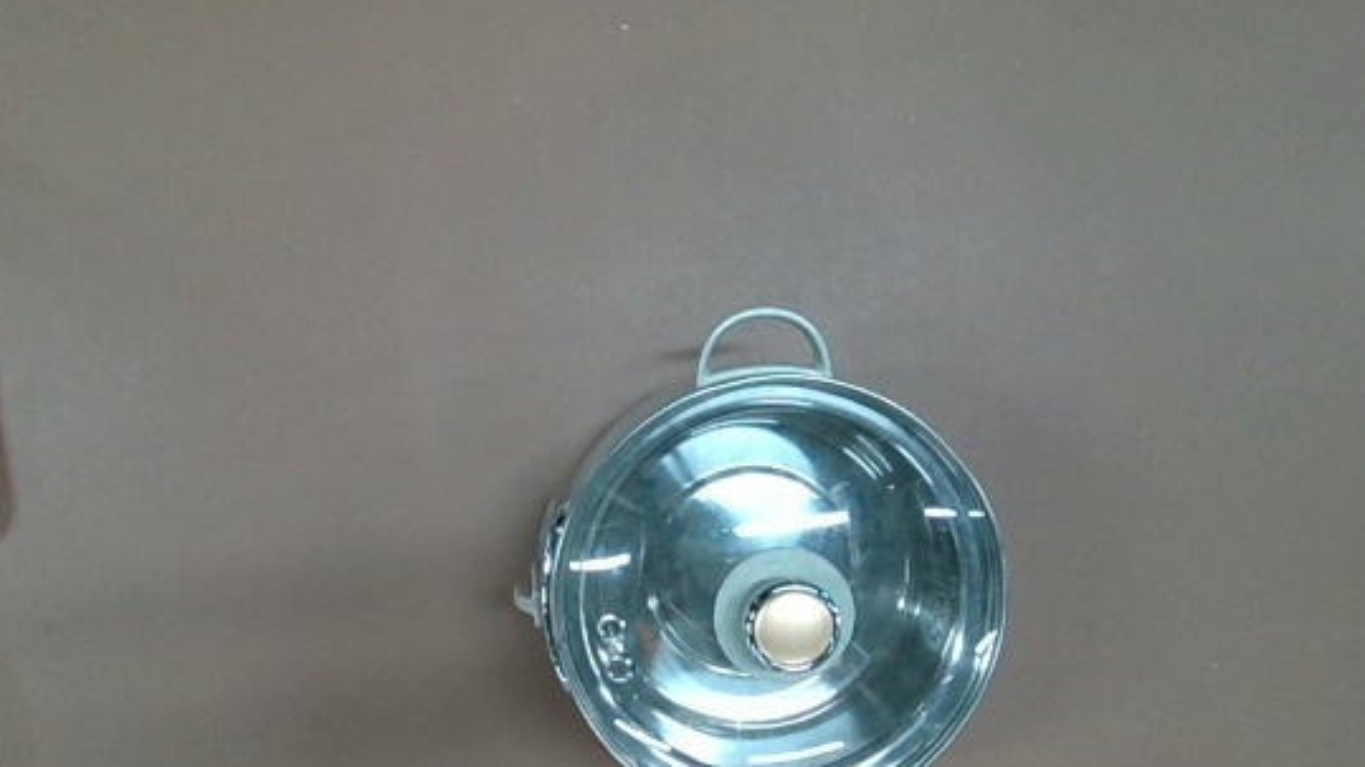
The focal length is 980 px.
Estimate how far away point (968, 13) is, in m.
0.604
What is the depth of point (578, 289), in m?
0.630
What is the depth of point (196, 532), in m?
0.655
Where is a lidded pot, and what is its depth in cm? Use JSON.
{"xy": [773, 629], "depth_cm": 47.1}
